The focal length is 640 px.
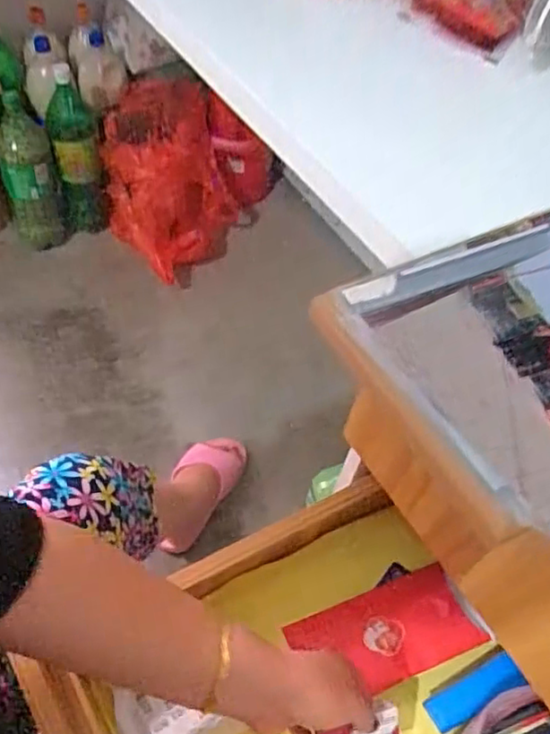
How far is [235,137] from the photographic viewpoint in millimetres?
1430

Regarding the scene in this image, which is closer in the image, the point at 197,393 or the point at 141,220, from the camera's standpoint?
the point at 197,393

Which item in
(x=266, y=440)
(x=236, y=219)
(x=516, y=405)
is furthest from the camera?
(x=236, y=219)

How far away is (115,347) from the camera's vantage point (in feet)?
4.257

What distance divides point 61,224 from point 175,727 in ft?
3.725

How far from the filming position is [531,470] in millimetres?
284

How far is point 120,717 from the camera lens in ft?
1.532

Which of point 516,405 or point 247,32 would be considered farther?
point 247,32

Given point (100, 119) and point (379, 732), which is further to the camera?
point (100, 119)

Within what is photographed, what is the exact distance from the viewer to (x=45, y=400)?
1.212m

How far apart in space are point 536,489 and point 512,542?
0.387 ft

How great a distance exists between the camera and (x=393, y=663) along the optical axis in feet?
1.708

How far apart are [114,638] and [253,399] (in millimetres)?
894

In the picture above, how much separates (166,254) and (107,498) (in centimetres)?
86.9

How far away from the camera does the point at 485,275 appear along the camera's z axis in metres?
0.360

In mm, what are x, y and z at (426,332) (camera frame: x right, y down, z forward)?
(73, -13, 329)

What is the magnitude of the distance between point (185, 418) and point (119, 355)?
206 mm

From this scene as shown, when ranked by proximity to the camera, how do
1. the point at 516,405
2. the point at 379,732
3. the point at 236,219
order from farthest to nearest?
1. the point at 236,219
2. the point at 379,732
3. the point at 516,405

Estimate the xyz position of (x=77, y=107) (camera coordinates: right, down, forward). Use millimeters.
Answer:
(-381, -476, 1294)

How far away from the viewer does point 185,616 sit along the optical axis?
364mm

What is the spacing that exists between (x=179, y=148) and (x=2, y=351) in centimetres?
52.7

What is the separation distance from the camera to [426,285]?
35.1 centimetres

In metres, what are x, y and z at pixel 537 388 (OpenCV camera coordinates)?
(0.120, 0.013, 0.309)
